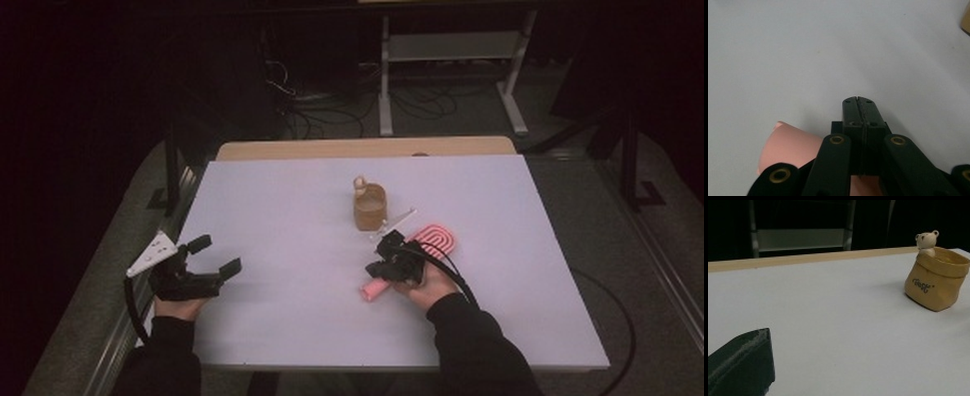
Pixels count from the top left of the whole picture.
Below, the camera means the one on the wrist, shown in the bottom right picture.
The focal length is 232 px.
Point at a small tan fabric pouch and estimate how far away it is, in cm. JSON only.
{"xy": [935, 278], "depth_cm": 32.8}
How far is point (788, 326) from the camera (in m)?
0.271
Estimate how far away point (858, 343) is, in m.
0.266
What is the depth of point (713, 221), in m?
1.131
